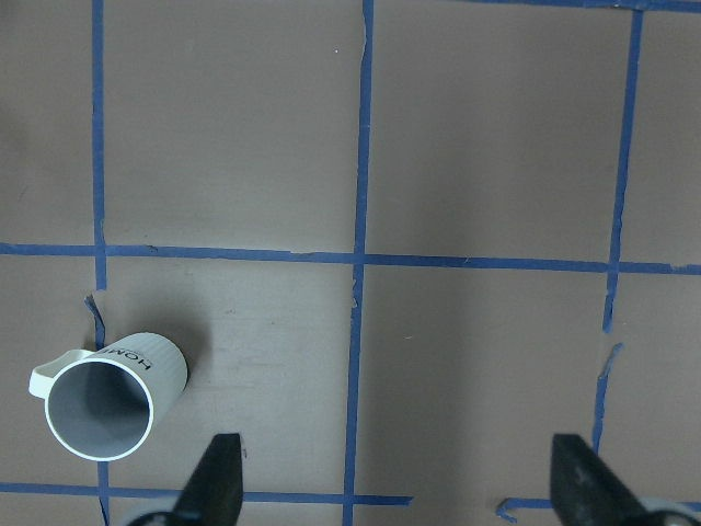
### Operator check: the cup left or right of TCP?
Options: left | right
left

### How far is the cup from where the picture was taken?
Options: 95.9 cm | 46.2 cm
46.2 cm

